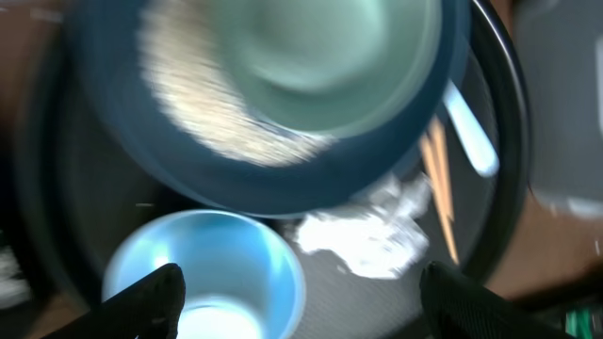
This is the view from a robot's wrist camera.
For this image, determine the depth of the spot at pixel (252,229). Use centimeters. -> Around 21 cm.
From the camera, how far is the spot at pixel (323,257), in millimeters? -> Around 249 mm.
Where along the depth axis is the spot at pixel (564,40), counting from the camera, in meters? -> Around 0.20 m.
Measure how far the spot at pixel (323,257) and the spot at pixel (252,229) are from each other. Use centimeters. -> Around 7 cm.
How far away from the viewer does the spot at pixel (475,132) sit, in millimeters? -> Around 238 mm.
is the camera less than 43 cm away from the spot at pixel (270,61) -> Yes.
